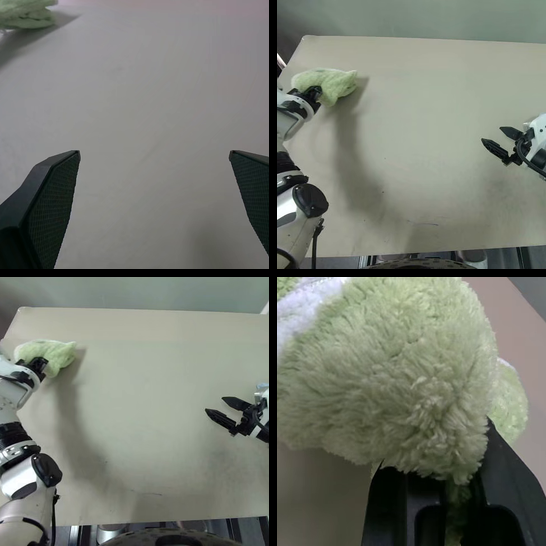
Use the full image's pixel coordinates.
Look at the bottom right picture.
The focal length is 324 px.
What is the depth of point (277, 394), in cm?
6.5
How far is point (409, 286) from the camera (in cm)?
6.3
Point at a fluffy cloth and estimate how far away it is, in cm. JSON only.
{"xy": [365, 353], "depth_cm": 5.9}
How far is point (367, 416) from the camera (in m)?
0.06
